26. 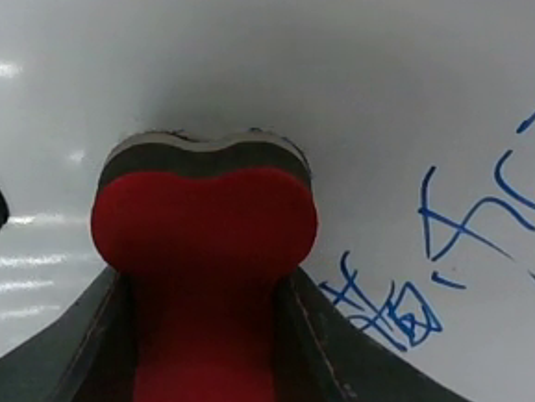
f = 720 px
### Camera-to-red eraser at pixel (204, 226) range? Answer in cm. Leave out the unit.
13.2

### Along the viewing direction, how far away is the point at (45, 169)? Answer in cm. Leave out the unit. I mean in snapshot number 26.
16.3

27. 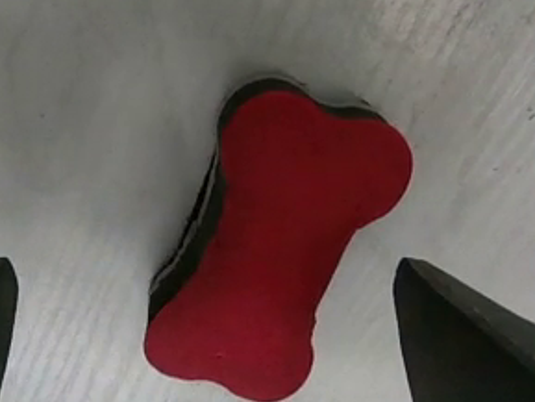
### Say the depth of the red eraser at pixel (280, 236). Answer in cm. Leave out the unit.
15.4

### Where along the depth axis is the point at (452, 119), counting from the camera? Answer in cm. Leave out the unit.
16.9

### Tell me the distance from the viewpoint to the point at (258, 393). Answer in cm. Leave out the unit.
17.1

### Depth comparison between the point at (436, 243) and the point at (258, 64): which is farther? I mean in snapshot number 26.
point at (436, 243)

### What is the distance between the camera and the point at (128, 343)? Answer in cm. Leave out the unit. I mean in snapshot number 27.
18.3

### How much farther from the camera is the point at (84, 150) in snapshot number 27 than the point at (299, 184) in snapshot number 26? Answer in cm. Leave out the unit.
3.0

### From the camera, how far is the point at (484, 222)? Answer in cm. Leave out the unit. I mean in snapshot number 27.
18.1

